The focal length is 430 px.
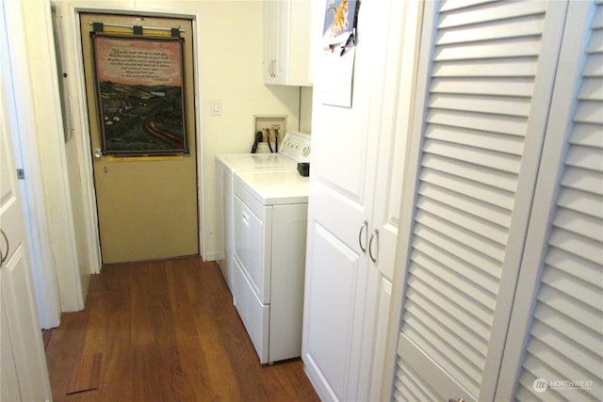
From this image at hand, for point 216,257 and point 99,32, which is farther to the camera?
point 216,257

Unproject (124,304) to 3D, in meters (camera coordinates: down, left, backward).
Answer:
(0.69, 1.18, -2.84)

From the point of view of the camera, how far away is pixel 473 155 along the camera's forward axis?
2.48 feet

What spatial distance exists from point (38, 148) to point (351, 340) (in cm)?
199

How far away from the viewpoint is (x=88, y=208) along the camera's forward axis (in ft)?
10.2

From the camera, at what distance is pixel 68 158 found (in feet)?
8.80

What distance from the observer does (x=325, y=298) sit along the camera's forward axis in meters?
1.84

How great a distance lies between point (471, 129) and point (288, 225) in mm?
1414

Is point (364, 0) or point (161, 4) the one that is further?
point (161, 4)

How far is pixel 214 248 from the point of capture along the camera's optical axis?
11.6 ft

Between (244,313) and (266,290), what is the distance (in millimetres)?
504

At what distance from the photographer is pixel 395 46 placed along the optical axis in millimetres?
1223

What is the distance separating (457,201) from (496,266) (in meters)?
0.14

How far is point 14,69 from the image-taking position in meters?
2.20

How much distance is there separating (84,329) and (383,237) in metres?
2.07

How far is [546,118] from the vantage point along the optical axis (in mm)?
603

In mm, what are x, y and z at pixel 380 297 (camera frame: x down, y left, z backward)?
(322, -264, -1427)

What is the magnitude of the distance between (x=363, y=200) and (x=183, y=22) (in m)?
2.37

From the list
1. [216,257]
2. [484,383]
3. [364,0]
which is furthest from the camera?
[216,257]

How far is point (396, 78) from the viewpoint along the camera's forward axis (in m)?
1.23

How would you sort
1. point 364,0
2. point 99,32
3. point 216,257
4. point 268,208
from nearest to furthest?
point 364,0, point 268,208, point 99,32, point 216,257

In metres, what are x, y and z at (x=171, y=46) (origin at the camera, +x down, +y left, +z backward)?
(-1.14, 0.96, -3.14)

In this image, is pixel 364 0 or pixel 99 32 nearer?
pixel 364 0
